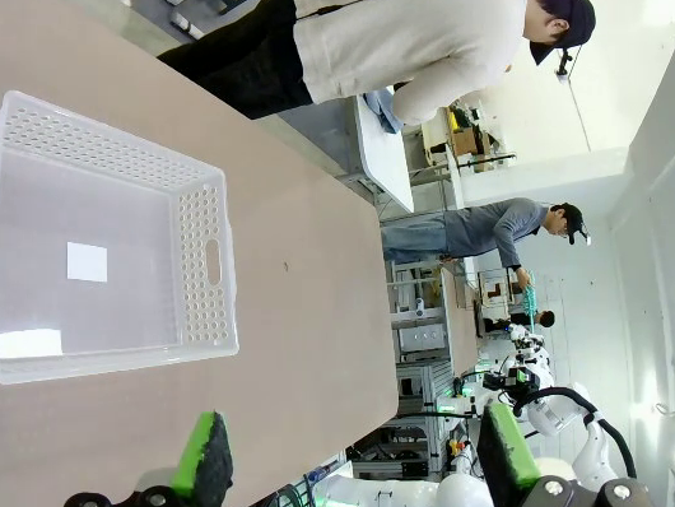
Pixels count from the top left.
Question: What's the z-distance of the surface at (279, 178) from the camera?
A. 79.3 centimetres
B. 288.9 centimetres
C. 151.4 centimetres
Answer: A

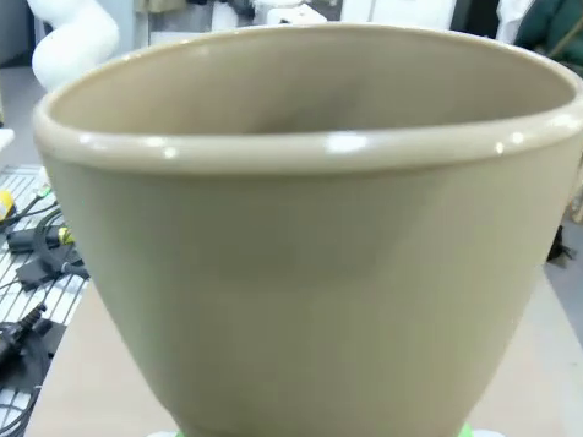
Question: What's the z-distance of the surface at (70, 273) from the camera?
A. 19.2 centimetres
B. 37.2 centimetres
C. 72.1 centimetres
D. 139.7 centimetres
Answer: C

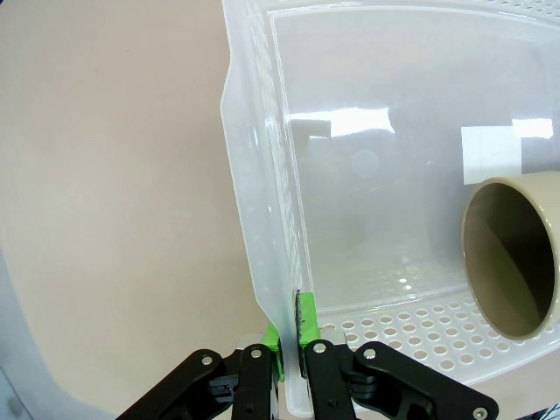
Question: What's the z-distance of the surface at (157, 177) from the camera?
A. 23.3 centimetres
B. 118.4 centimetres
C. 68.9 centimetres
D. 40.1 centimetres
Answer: A

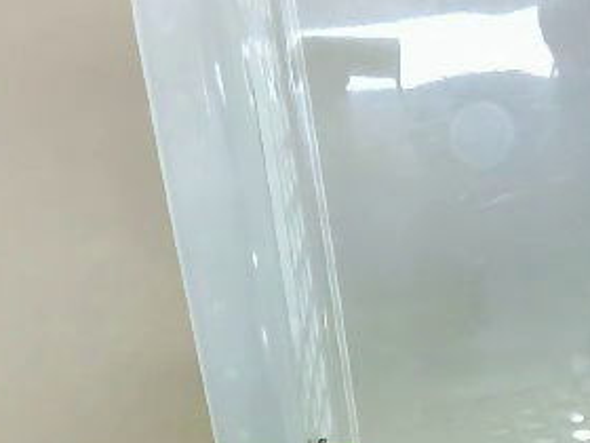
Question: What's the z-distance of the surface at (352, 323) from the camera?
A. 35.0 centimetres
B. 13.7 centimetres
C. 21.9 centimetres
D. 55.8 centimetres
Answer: C

